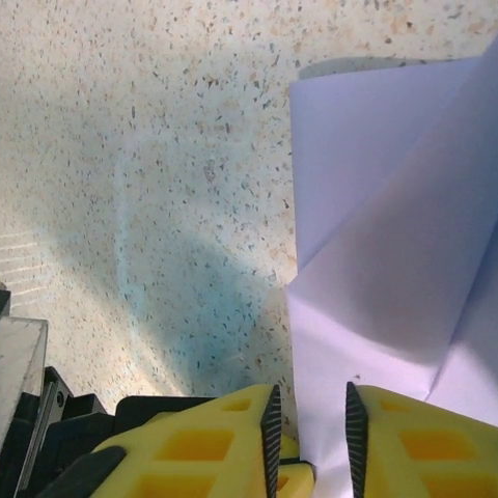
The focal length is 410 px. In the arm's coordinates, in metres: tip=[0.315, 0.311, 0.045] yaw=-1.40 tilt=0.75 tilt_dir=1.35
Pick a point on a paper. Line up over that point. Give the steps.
Paper: at (408, 155)
Where the gripper would land: (391, 352)
Offset right in the picture ≈ 0.006 m
Offset up in the picture ≈ 0.056 m
Picture right, in the arm's axes = (cos(yaw), sin(yaw)) = (cos(-1.40), sin(-1.40)) = (0.170, -0.985)
Picture up, in the arm's axes = (-sin(yaw), cos(yaw)) = (0.985, 0.170)
Move = offset right · picture right + offset up · picture up = 0.006 · (0.170, -0.985) + 0.056 · (0.985, 0.170) = (0.056, 0.004) m
New position = tip + move = (0.315, 0.311) + (0.056, 0.004) = (0.371, 0.315) m
Distance to move = √(0.056² + 0.004²) = 0.056 m
Already lined up (within 0.02 m)? 0.056 ≥ 0.02, so no
